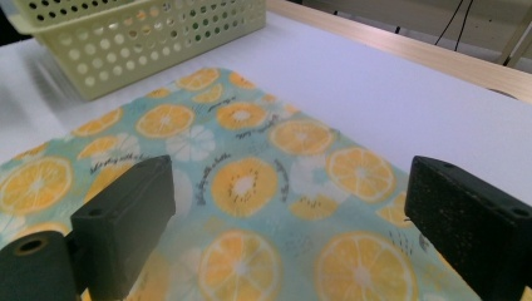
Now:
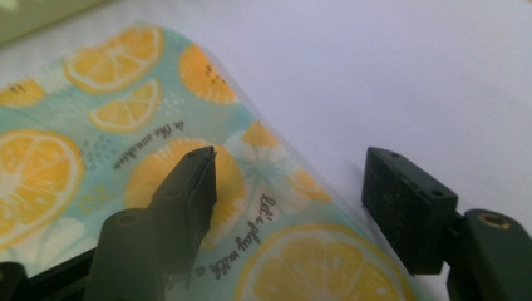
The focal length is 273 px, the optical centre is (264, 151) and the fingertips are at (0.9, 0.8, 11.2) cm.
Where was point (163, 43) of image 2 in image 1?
[220, 72]
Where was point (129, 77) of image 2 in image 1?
[207, 84]
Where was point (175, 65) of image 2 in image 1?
[227, 78]
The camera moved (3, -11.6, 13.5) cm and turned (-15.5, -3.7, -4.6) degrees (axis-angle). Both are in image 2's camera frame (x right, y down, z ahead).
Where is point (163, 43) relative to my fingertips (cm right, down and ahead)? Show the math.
In image 1: (220, 72)
Lens distortion: small
Corrected for the turn = (220, 72) rotated by (15.5, 3.7, 4.6) degrees = (244, -19)
Parallax in x = 244 − 163 = 81 px
Pixels from centre = 244 − 264 = -20 px
Depth = (focal length × move right − pixels from centre × move ahead) ÷ parallax = (273 × 3 − (-20) × 13.5) ÷ 81 = (819 − (-270)) ÷ 81 = 1089 ÷ 81 = 13.4 cm
Right of the camera = (x − centre x) × depth ÷ focal length = (163 − 264) × 13.4 ÷ 273 = -5.0 cm
Down from the camera = (y − centre y) × depth ÷ focal length = (43 − 151) × 13.4 ÷ 273 = -5.3 cm
Offset = (right, down, depth) − fingertips = (-5.0, -5.3, 13.4) − (0.9, 0.8, 11.2) = (-5.9, -6.1, 2.2) cm
Would the fingertips close on that exact spot? no
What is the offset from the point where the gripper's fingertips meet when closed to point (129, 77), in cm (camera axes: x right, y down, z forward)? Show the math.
In image 1: (207, 84)
Lens distortion: small
Corrected for the turn = (207, 84) rotated by (15.5, 3.7, 4.6) degrees = (229, -5)
Parallax in x = 229 − 129 = 100 px
Pixels from centre = 229 − 264 = -35 px
Depth = (focal length × move right − pixels from centre × move ahead) ÷ parallax = (273 × 3 − (-35) × 13.5) ÷ 100 = (819 − (-472.5)) ÷ 100 = 1291.5 ÷ 100 = 12.9 cm
Right of the camera = (x − centre x) × depth ÷ focal length = (129 − 264) × 12.9 ÷ 273 = -6.4 cm
Down from the camera = (y − centre y) × depth ÷ focal length = (77 − 151) × 12.9 ÷ 273 = -3.5 cm
Offset = (right, down, depth) − fingertips = (-6.4, -3.5, 12.9) − (0.9, 0.8, 11.2) = (-7.3, -4.3, 1.7) cm
Would the fingertips close on that exact spot? no
